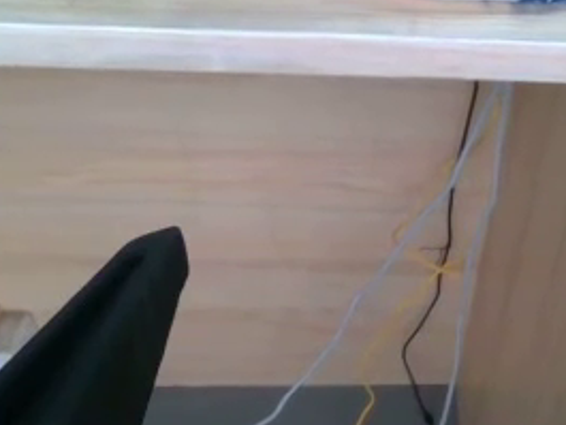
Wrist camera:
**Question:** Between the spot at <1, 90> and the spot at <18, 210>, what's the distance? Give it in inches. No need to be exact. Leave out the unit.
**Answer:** 7

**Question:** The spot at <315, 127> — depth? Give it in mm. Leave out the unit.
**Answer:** 882

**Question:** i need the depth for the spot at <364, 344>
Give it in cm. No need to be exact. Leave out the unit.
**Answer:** 115

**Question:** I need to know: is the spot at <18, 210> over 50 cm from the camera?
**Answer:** yes

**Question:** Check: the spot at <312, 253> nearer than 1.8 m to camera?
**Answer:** yes

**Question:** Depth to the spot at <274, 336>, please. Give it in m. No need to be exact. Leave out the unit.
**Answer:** 1.16

